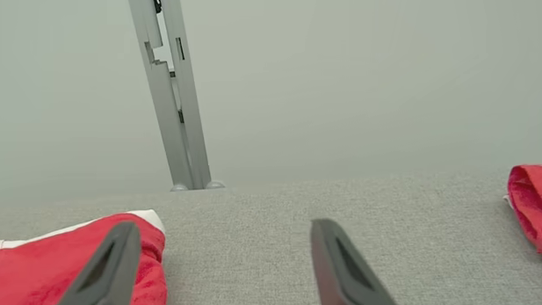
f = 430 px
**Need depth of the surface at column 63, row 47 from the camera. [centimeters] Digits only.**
72.2

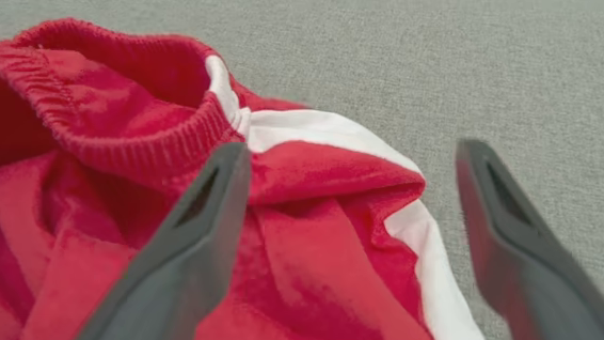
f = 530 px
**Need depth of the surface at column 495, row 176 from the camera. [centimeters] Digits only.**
9.6

